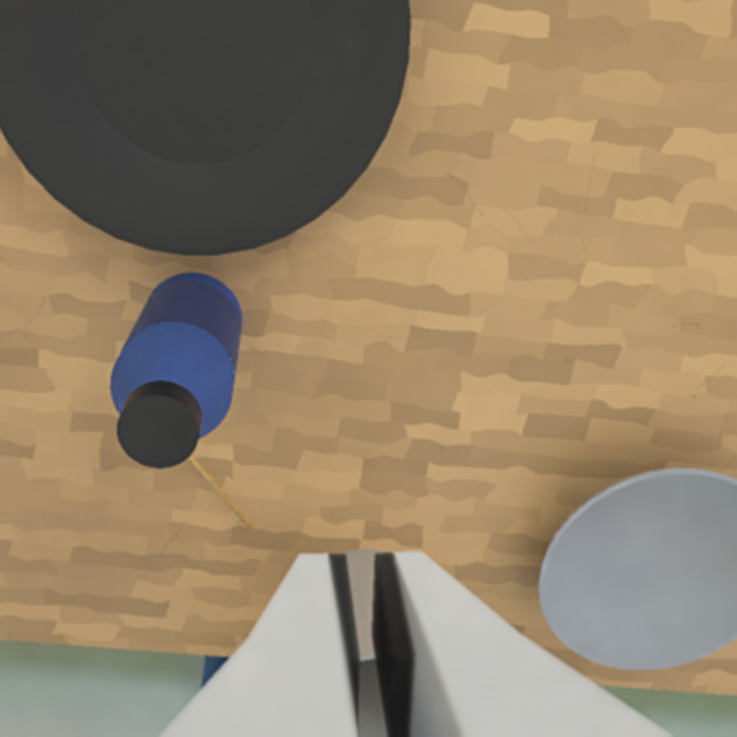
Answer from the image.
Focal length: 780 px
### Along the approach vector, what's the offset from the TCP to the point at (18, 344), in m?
0.291 m

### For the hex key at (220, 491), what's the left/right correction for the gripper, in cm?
4.2 cm left

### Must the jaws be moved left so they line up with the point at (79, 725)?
Yes

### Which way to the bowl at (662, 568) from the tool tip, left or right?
Right

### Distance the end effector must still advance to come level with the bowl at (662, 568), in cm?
27.9 cm

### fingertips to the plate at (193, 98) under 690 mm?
Yes

